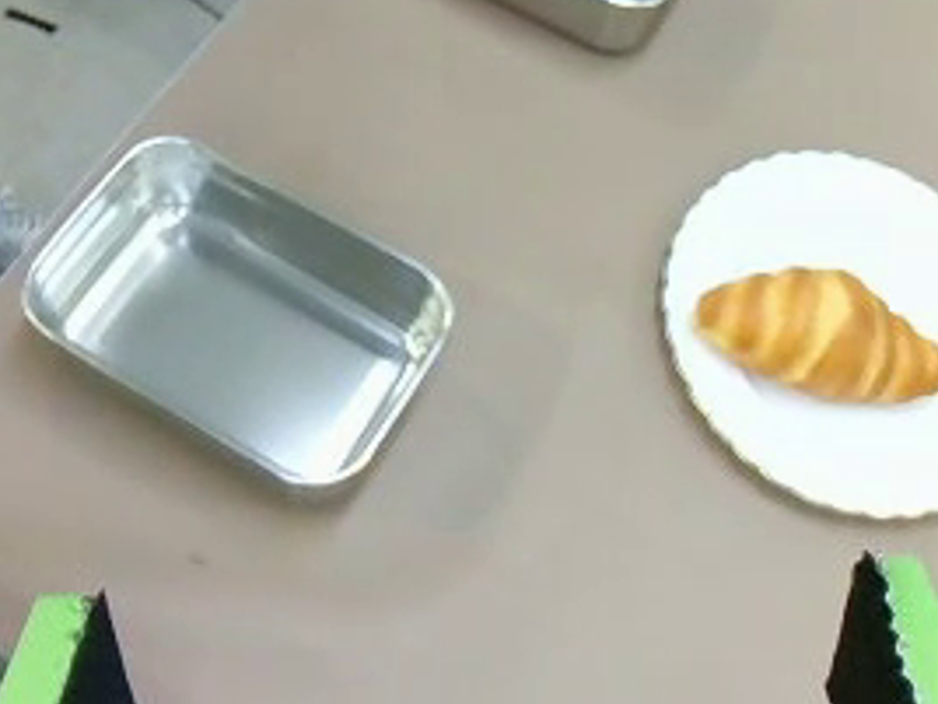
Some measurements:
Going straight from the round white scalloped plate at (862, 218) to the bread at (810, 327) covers 11.2 cm.
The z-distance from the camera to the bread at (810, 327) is 62.5 cm.
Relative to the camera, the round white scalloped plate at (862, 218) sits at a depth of 69.9 cm.
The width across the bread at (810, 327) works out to 6.6 cm.
